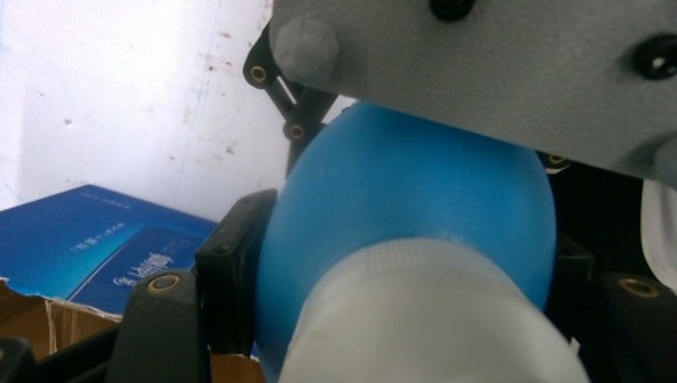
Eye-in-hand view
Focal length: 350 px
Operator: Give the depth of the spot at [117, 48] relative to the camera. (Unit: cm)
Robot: 31.0 centimeters
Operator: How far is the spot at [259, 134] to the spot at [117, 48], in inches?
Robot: 5.8 inches
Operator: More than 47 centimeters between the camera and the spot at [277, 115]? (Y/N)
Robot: N
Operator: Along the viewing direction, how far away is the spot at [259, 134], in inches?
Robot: 13.0 inches
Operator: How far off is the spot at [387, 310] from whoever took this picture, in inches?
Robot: 1.9 inches
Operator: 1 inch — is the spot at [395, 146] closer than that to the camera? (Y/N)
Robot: N
